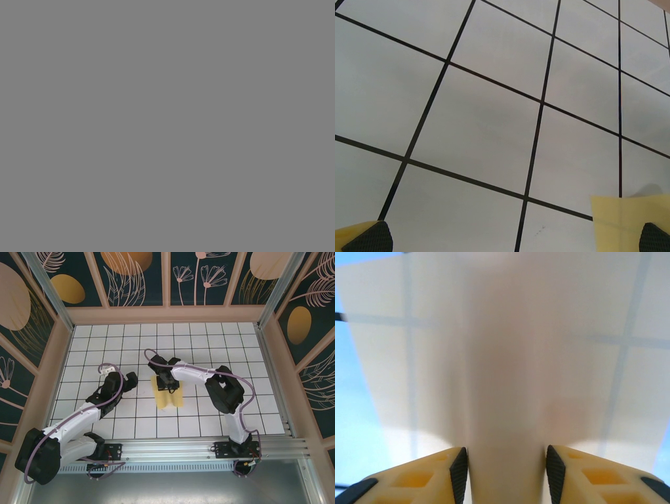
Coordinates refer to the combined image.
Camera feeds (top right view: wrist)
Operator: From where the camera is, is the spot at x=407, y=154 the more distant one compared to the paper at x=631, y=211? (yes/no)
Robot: No.
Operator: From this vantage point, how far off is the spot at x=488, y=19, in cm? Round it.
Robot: About 29 centimetres.
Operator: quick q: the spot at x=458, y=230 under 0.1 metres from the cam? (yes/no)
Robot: No.
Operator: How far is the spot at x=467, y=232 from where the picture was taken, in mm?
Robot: About 185 millimetres.
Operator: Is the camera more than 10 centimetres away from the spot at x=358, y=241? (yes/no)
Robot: No.
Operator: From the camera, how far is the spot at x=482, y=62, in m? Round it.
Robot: About 0.26 metres.
